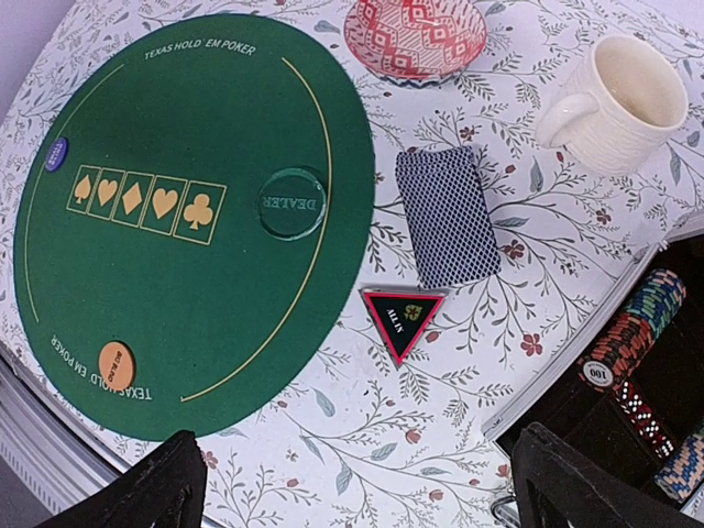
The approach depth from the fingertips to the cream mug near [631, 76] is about 0.21 m.
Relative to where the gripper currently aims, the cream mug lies 0.24 m to the right and 0.13 m up.
